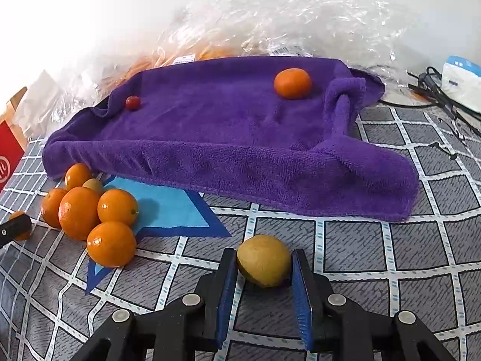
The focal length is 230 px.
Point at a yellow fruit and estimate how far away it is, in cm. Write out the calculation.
Pixel: (264, 258)
Edge pixels: (237, 261), (290, 261)
Size in pixels = 290 - 237 = 53 px
Real size: about 2.6 cm
Distance from the camera = focal length * real size / size in pixels = 230 * 2.6 / 53 = 11.3 cm
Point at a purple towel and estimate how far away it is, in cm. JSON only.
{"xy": [212, 126], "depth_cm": 21.7}
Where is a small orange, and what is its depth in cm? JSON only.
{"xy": [110, 243], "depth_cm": 11.9}
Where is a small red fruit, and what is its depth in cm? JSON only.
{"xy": [133, 102], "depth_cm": 27.3}
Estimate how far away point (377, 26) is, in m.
0.259
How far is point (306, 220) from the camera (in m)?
0.143
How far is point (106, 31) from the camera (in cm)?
37.5
